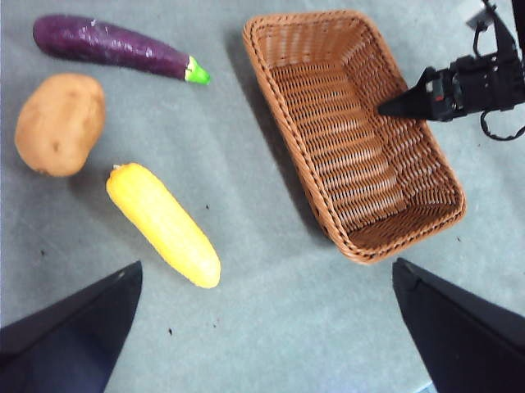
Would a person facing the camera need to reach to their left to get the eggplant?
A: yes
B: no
B
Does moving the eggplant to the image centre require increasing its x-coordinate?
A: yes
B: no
A
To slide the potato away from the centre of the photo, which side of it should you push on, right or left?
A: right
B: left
A
